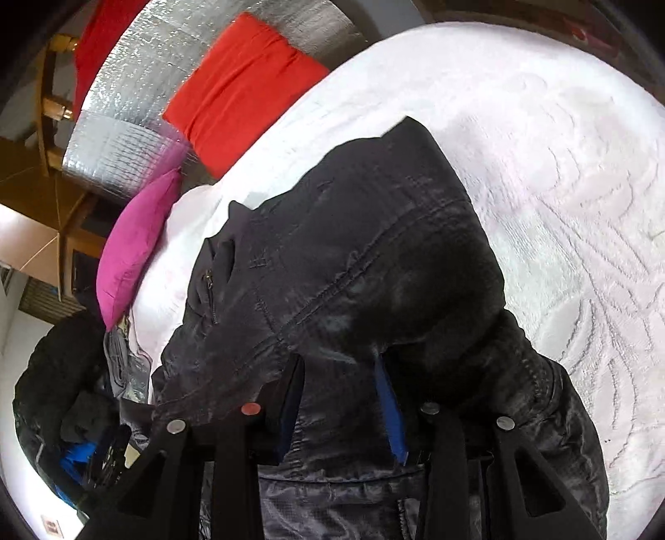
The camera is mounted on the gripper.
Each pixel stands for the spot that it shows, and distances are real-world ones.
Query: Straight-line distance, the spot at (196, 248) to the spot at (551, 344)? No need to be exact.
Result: roughly 0.54 m
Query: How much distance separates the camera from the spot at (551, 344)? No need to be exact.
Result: roughly 0.10 m
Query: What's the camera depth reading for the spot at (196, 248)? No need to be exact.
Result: roughly 0.45 m
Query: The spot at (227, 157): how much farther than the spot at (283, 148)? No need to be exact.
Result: roughly 0.17 m
